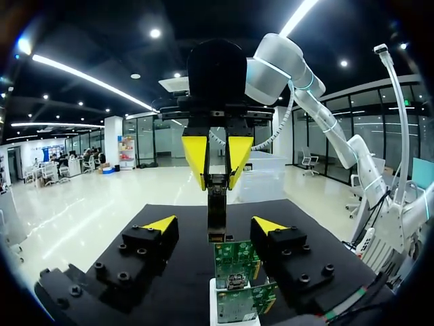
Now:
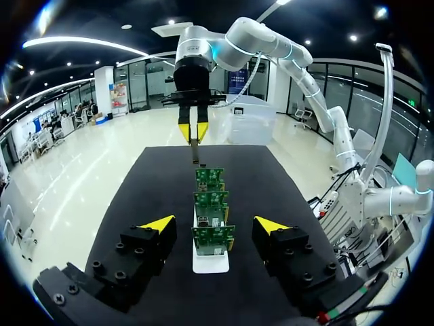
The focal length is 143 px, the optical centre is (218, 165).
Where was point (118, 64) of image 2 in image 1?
[127, 116]
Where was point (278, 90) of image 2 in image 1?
[282, 142]
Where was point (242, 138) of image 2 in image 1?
[253, 196]
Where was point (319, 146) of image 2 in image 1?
[328, 189]
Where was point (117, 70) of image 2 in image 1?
[126, 123]
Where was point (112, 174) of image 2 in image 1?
[113, 227]
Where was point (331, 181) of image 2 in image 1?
[354, 220]
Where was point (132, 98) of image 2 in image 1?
[140, 154]
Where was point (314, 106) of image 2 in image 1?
[334, 140]
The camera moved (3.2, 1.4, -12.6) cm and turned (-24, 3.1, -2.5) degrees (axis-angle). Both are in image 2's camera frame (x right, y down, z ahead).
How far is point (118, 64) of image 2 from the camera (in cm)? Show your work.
In image 1: (127, 116)
Lens distortion: too large to triangulate
Depth ≈ 368.7 cm
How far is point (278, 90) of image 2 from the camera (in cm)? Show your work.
In image 1: (282, 142)
Lens distortion: too large to triangulate
Depth ≈ 461.8 cm
